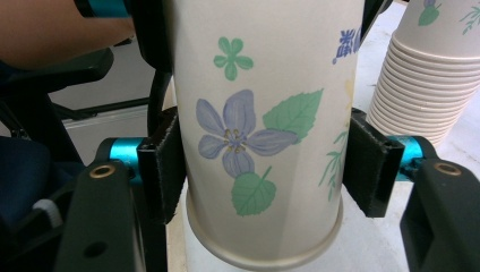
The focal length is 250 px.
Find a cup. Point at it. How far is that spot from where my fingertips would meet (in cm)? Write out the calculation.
Where the fingertips would meet: pixel (259, 150), depth ≈ 11.2 cm
Cup: pixel (255, 85), depth ≈ 6.4 cm
Ahead = object depth - fingertip depth = 6.4 - 11.2 = -4.8 cm
Right of the fingertips ≈ -0.5 cm
Down from the fingertips ≈ -2.0 cm
Straight-line distance = sqrt(ahead^2 + right^2 + down^2) = sqrt((-4.8)^2 + (-0.5)^2 + (-2.0)^2) = 5.2 cm
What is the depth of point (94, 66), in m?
0.354
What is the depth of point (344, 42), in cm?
6.5
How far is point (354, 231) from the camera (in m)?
0.182
